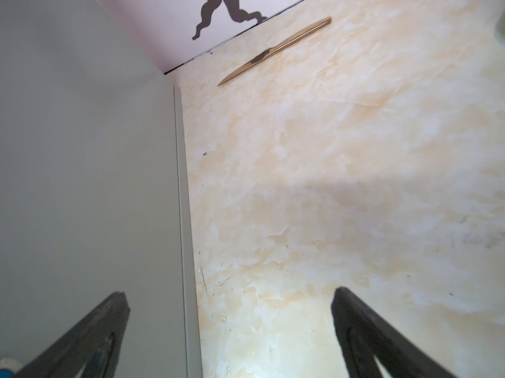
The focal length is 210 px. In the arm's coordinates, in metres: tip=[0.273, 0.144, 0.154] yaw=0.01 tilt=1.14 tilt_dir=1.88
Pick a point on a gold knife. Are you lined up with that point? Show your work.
Gold knife: at (305, 32)
Where the gripper would land if lowered straight down: (311, 314)
Offset right in the image ≈ 0.080 m, ignoring height (the point only appears left of the landing spot because of the viewpoint)
Offset up in the image ≈ 0.376 m
Image right, in the arm's axes = (cos(yaw), sin(yaw)) = (cos(0.01), sin(0.01)) = (1.000, 0.010)
Image up, in the arm's axes = (-sin(yaw), cos(yaw)) = (-0.010, 1.000)
Move = offset right · image right + offset up · image up = 0.080 · (1.000, 0.010) + 0.376 · (-0.010, 1.000) = (0.076, 0.377) m
Goal = tip + move = (0.273, 0.144) + (0.076, 0.377) = (0.349, 0.521) m
Distance to move = √(0.076² + 0.377²) = 0.385 m
Lined up (within 0.02 m)? 0.385 ≥ 0.02, so no
